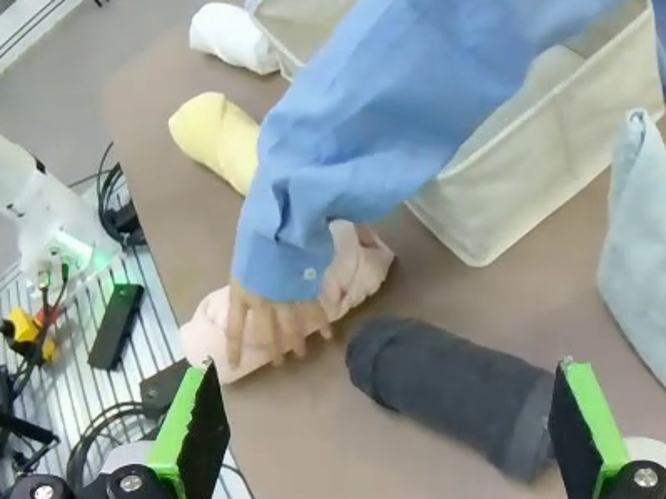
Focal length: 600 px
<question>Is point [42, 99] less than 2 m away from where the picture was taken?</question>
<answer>no</answer>
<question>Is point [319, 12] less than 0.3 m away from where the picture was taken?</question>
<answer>no</answer>
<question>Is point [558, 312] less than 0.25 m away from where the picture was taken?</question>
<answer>no</answer>
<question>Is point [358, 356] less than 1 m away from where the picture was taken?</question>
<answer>yes</answer>
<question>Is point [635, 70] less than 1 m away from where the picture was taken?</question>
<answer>yes</answer>
